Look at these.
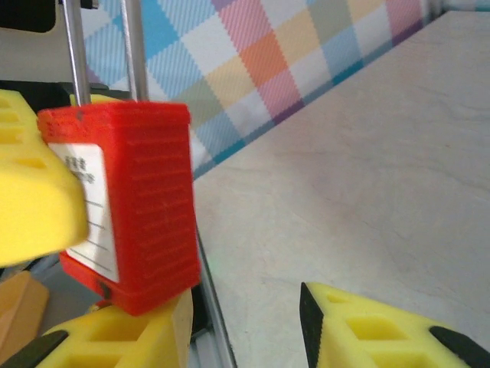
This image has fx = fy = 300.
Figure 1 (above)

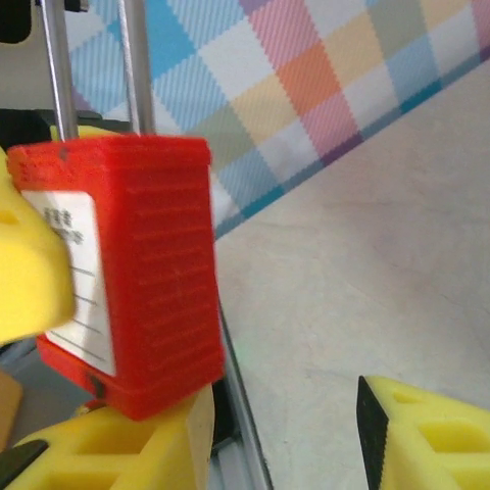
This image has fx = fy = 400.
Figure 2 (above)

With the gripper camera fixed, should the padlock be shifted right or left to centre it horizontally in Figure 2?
right
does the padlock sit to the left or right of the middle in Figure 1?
left
